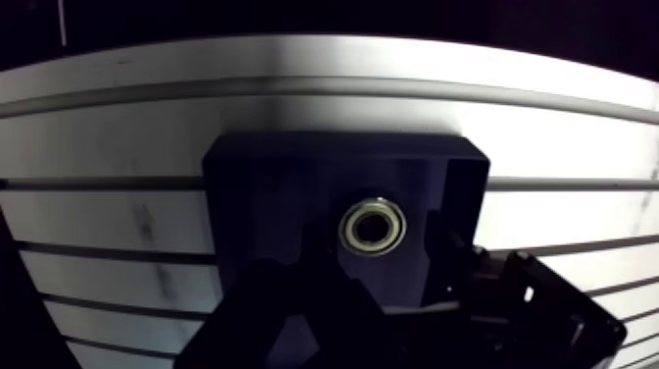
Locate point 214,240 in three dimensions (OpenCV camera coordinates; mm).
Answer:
(-46, 24, 168)

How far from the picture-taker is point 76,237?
207 millimetres

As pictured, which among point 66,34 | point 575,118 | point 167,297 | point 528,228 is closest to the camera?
point 66,34

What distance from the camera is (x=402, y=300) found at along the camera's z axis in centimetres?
21.8

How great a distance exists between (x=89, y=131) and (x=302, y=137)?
0.118 metres

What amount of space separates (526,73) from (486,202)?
7.6 cm

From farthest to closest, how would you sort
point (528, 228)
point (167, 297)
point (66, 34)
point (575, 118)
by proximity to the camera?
point (167, 297), point (528, 228), point (575, 118), point (66, 34)

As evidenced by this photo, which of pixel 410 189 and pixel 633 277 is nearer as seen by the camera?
pixel 410 189

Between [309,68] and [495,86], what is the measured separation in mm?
97

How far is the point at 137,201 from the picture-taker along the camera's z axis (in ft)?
0.643

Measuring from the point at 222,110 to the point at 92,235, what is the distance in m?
0.121

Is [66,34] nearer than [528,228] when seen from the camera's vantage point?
Yes

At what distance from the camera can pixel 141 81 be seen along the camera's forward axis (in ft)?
0.544

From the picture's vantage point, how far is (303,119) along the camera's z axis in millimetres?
177

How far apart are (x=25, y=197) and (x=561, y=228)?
353 mm

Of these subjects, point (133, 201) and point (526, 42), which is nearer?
point (526, 42)

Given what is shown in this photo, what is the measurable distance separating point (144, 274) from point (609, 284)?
0.356m

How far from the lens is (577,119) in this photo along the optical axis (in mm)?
175

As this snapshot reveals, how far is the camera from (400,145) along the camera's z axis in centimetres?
16.5

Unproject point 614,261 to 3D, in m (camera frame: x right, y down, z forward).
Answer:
(0.237, 0.058, 0.224)

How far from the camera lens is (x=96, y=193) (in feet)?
0.635

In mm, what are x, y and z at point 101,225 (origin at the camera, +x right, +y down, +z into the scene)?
(-131, 23, 203)

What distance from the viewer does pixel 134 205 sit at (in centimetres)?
19.7
